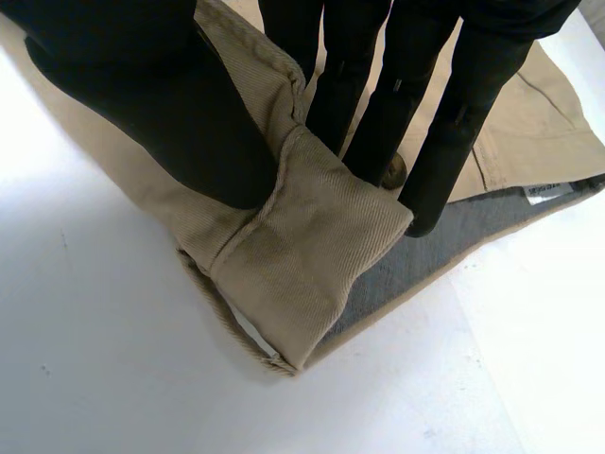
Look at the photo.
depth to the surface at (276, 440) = 139 millimeters
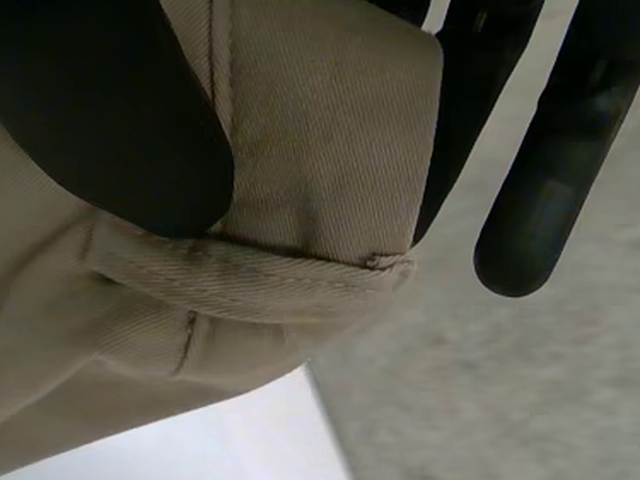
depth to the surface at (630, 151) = 608 millimeters
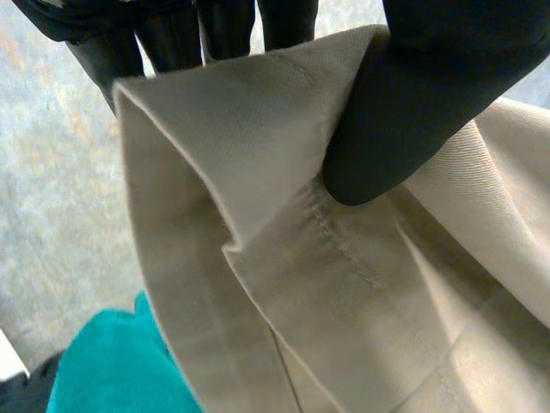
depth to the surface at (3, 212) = 572 millimeters
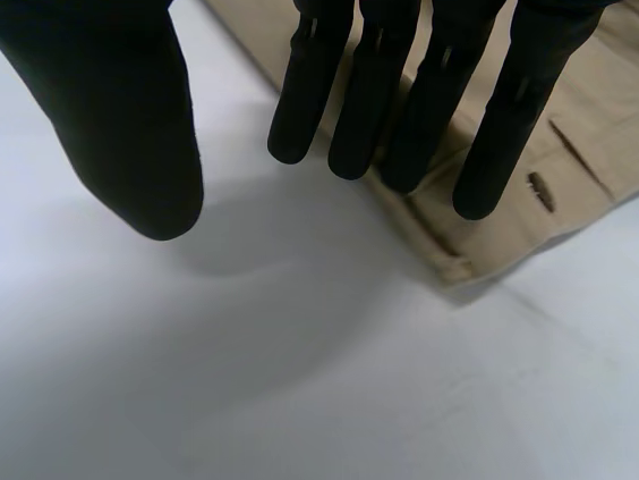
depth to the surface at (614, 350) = 193 millimeters
